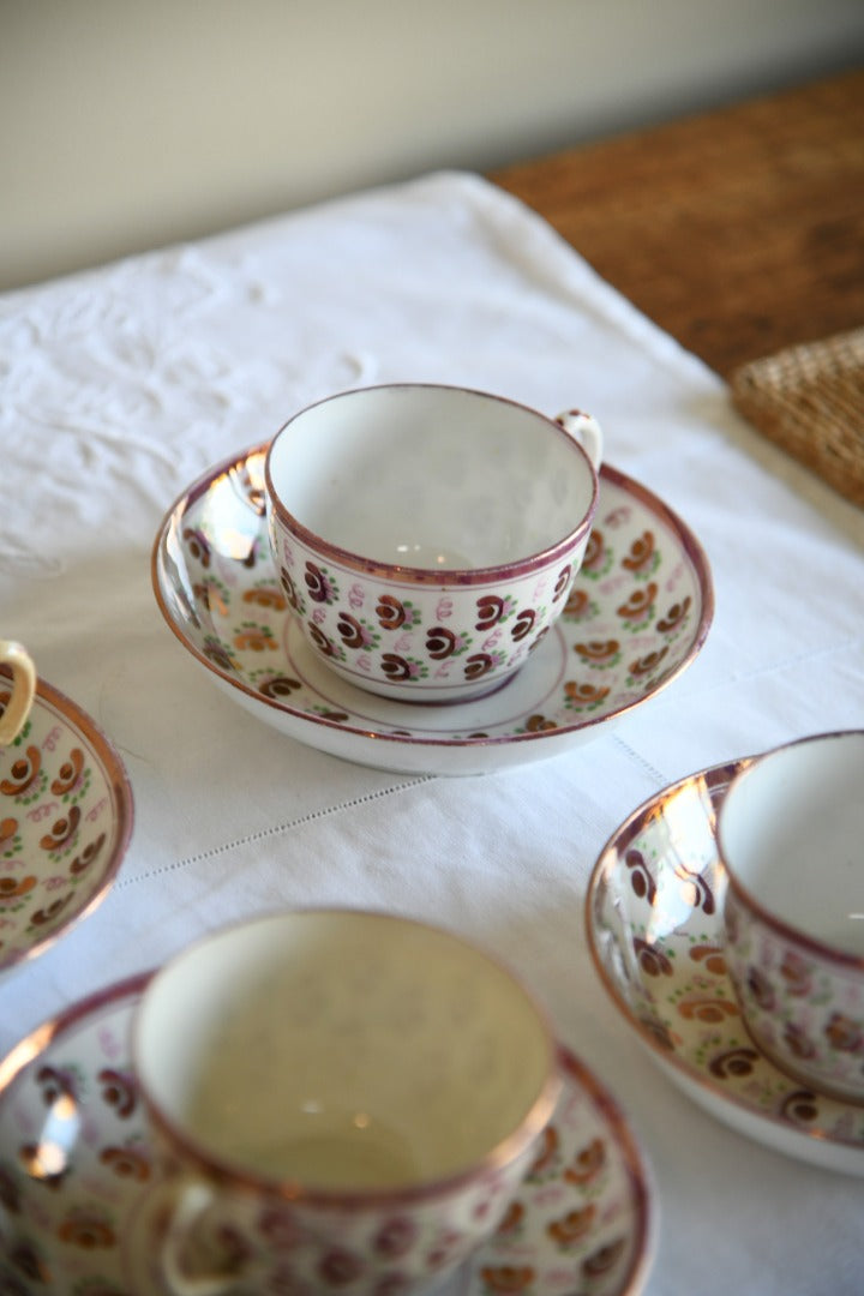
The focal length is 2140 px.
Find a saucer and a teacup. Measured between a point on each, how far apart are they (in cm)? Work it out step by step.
Saucer: pixel (479, 736), depth ≈ 54.4 cm
Teacup: pixel (429, 532), depth ≈ 60.0 cm
Difference in the image plane ≈ 5.6 cm
Depth difference = 60.0 - 54.4 = 5.6 cm
Total distance = √(difference in the image plane² + depth difference²) = √(5.6² + 5.6²) = 7.9 cm
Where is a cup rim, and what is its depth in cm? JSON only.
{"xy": [352, 1197], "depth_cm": 38.4}
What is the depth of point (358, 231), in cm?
75.7
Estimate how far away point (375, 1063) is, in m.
0.44
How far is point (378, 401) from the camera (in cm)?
58.5
